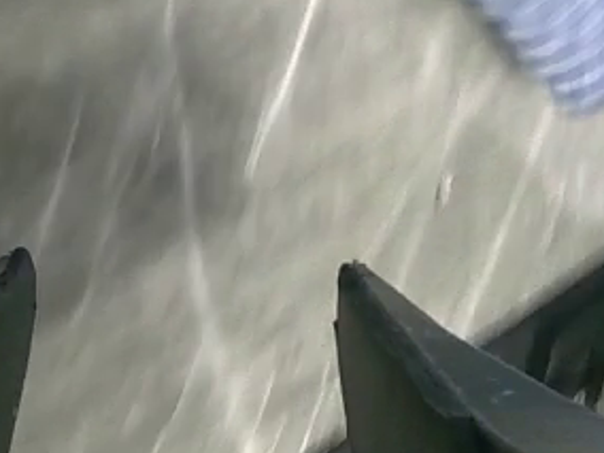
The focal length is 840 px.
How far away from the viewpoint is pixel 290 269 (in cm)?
21.3

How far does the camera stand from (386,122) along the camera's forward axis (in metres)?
0.216

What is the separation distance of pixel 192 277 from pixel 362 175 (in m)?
0.057

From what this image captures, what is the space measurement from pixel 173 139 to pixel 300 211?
49 millimetres

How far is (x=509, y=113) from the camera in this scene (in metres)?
0.261

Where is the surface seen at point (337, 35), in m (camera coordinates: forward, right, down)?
(0.190, 0.008, -0.044)

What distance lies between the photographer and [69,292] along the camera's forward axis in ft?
0.538

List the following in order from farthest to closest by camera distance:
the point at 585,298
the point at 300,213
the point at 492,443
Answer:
1. the point at 585,298
2. the point at 300,213
3. the point at 492,443

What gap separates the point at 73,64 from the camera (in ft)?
0.471

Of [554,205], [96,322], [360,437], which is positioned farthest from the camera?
[554,205]

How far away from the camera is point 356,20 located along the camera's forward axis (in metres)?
0.192

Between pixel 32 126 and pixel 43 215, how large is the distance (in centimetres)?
1.8

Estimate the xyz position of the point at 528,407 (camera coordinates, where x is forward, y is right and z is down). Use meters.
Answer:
(0.088, 0.023, 0.018)

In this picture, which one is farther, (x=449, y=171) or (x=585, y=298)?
(x=585, y=298)

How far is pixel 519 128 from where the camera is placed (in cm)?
26.9

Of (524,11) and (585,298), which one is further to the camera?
(585,298)

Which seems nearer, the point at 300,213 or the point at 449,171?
the point at 300,213

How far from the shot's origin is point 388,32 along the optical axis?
0.665ft

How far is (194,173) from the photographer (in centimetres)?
17.6

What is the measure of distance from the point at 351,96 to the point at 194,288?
0.060 metres

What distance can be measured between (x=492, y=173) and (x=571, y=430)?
19.3 centimetres

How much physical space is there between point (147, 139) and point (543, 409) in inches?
3.90

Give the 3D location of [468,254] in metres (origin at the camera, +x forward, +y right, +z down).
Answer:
(0.278, 0.054, 0.009)
